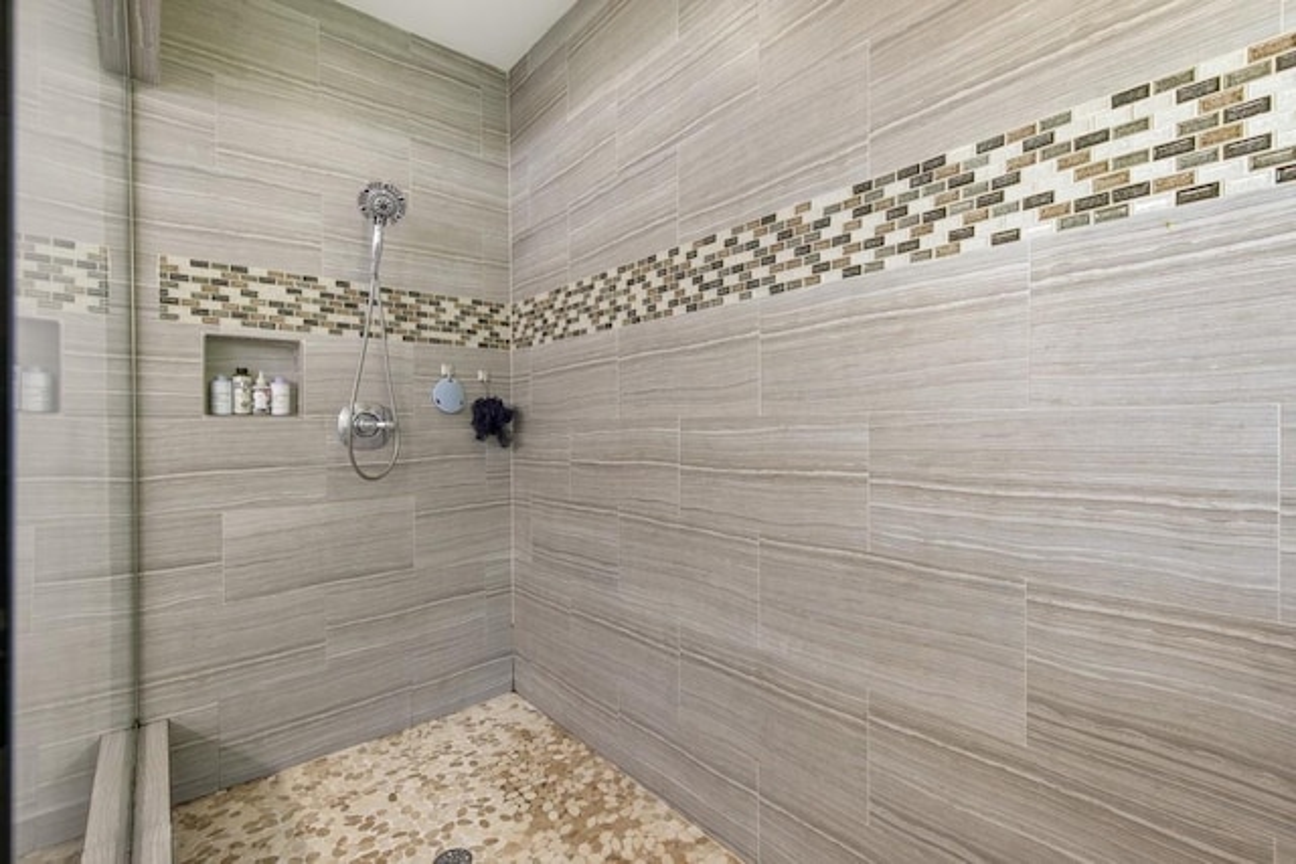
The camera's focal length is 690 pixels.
<question>What depth does the camera see the handheld shower wand near <365, 413> at?</question>
<answer>approx. 190 cm</answer>
<question>For this image, determine the depth of the beige stone-look tile near <1088, 498>.</question>
<answer>approx. 103 cm</answer>
<question>Measure the straight-line distance from the beige stone-look tile near <1088, 498> to the handheld shower wand near <365, 413>.</question>
<answer>approx. 169 cm</answer>
<question>I'd like the real length of the handheld shower wand near <365, 413>, please.</question>
<answer>approx. 81 cm</answer>
